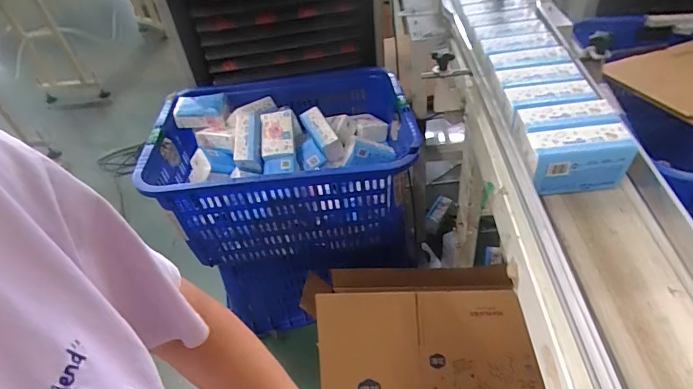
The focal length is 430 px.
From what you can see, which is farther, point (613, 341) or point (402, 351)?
point (402, 351)

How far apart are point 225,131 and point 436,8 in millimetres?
666

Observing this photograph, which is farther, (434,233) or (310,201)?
(434,233)

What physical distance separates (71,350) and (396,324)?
93.1cm

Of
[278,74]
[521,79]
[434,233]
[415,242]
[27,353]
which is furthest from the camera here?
[434,233]

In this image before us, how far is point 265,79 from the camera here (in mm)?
1241

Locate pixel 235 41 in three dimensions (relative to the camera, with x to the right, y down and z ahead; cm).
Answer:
(-31.7, -43.9, 123.3)

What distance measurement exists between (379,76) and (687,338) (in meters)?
0.93

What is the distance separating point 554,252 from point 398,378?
65.7 centimetres

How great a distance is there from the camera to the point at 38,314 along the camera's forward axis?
19.4 centimetres

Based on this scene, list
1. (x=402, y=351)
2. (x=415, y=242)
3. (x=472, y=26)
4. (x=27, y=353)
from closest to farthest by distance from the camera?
(x=27, y=353)
(x=472, y=26)
(x=402, y=351)
(x=415, y=242)

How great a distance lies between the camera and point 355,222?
45.85 inches

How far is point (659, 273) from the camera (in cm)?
54.9

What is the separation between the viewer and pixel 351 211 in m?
1.13

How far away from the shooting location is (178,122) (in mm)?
1219

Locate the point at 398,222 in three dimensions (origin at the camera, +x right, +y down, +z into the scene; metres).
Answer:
(0.141, 0.076, 1.174)

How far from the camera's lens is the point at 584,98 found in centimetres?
67.0

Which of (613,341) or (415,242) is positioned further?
(415,242)

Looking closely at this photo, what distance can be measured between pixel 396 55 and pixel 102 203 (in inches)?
60.04

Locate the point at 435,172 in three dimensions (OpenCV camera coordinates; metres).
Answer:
(0.384, -0.096, 1.854)

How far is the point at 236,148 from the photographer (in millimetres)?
1107

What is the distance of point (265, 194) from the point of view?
3.446ft

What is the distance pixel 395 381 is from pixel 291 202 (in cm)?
52.5
